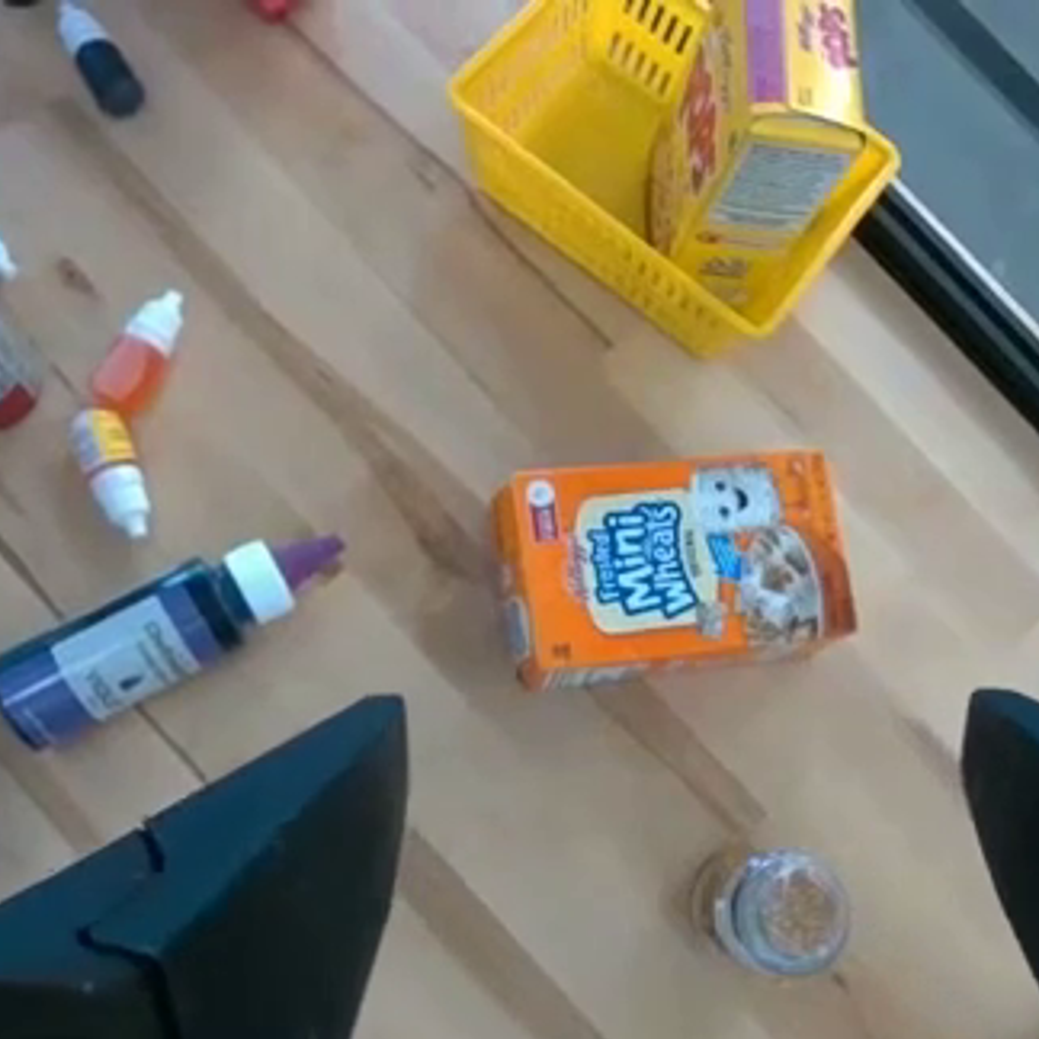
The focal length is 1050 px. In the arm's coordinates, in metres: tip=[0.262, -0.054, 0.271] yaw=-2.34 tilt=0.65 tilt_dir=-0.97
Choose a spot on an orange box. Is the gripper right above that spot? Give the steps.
Orange box: at (671, 556)
Going straight down, the gripper lands at: (521, 829)
Offset right in the picture ≈ 0.048 m
Offset up in the picture ≈ 0.094 m
Picture right, in the arm's axes = (cos(yaw), sin(yaw)) = (cos(-2.34), sin(-2.34)) = (-0.696, -0.718)
Picture up, in the arm's axes = (-sin(yaw), cos(yaw)) = (0.718, -0.696)
Move = offset right * picture right + offset up * picture up = 0.048 * (-0.696, -0.718) + 0.094 * (0.718, -0.696) = (0.034, -0.100) m
Target = tip + move = (0.262, -0.054) + (0.034, -0.100) = (0.296, -0.154) m
Distance to move = sqrt(0.034^2 + (-0.100)^2) = 0.106 m
Lined up (within 0.02 m)? 0.106 >= 0.02, so no
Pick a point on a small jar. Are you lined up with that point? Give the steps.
Small jar: at (771, 896)
Going straight down, the gripper lands at: (521, 829)
Offset right in the picture ≈ 0.078 m
Offset up in the picture ≈ -0.022 m
Picture right, in the arm's axes = (cos(yaw), sin(yaw)) = (cos(-2.34), sin(-2.34)) = (-0.696, -0.718)
Picture up, in the arm's axes = (-sin(yaw), cos(yaw)) = (0.718, -0.696)
Move = offset right * picture right + offset up * picture up = 0.078 * (-0.696, -0.718) + (-0.022) * (0.718, -0.696) = (-0.070, -0.041) m
Target = tip + move = (0.262, -0.054) + (-0.070, -0.041) = (0.192, -0.095) m
Distance to move = sqrt((-0.070)^2 + (-0.041)^2) = 0.081 m
Lined up (within 0.02 m)? 0.081 >= 0.02, so no
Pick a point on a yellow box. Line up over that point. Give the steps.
Yellow box: at (764, 133)
Going straight down, the gripper lands at: (521, 829)
Offset right in the picture ≈ 0.063 m
Offset up in the picture ≈ 0.213 m
Picture right, in the arm's axes = (cos(yaw), sin(yaw)) = (cos(-2.34), sin(-2.34)) = (-0.696, -0.718)
Picture up, in the arm's axes = (-sin(yaw), cos(yaw)) = (0.718, -0.696)
Move = offset right * picture right + offset up * picture up = 0.063 * (-0.696, -0.718) + 0.213 * (0.718, -0.696) = (0.109, -0.193) m
Target = tip + move = (0.262, -0.054) + (0.109, -0.193) = (0.371, -0.247) m
Distance to move = sqrt(0.109^2 + (-0.193)^2) = 0.222 m
Already lined up (within 0.02 m)? 0.222 >= 0.02, so no
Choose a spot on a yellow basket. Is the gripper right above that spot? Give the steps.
Yellow basket: at (565, 94)
Going straight down, the gripper lands at: (521, 829)
Offset right in the picture ≈ 0.009 m
Offset up in the picture ≈ 0.311 m
Picture right, in the arm's axes = (cos(yaw), sin(yaw)) = (cos(-2.34), sin(-2.34)) = (-0.696, -0.718)
Picture up, in the arm's axes = (-sin(yaw), cos(yaw)) = (0.718, -0.696)
Move = offset right * picture right + offset up * picture up = 0.009 * (-0.696, -0.718) + 0.311 * (0.718, -0.696) = (0.217, -0.223) m
Target = tip + move = (0.262, -0.054) + (0.217, -0.223) = (0.479, -0.277) m
Distance to move = sqrt(0.217^2 + (-0.223)^2) = 0.311 m
Lined up (within 0.02 m)? 0.311 >= 0.02, so no
